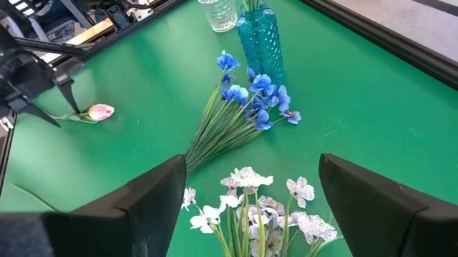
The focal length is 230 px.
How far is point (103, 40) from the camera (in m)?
0.64
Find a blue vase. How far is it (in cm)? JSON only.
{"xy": [256, 23], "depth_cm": 29.4}
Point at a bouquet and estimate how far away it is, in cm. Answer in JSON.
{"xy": [260, 222], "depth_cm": 26.2}
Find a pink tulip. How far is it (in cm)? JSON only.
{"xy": [101, 111], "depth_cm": 46.6}
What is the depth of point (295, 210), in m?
0.28
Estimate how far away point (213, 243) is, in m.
0.29
